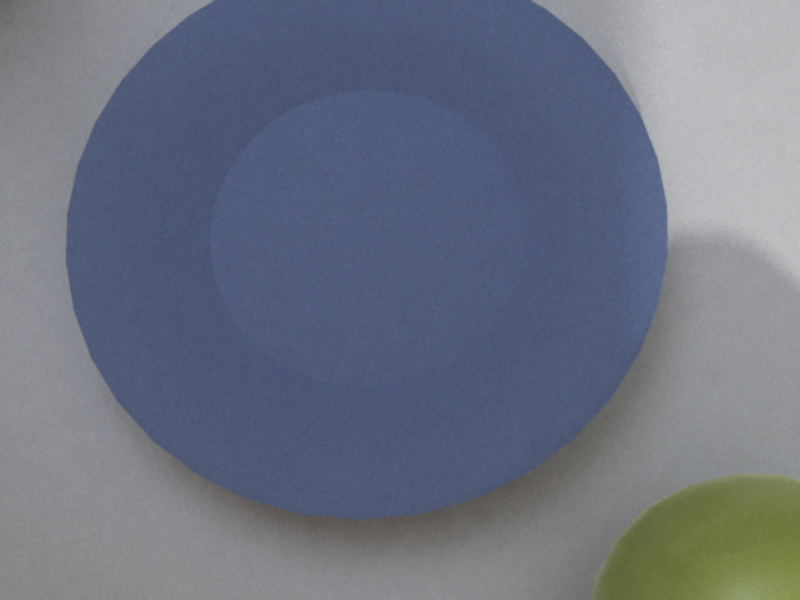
What distance is the plate at (366, 247) from the camera at? In millimeters, please. around 242 mm
What depth would a depth sensor at the camera report for point (355, 501)? In millimeters, please. around 208 mm
How far is point (392, 218) from me, looking through this camera? In millimeters, please. around 245 mm
Is distance camera to point (293, 269) smaller than 100 mm? no
What's the 3D distance the plate at (366, 247) to point (154, 401)? In millimeters, please. around 72 mm
From the camera, how far is point (154, 401)? In millimeters, please. around 217 mm
Range to point (209, 206)? In millimeters, please. around 247 mm
how about point (282, 176), is it farther than 100 mm from the camera yes
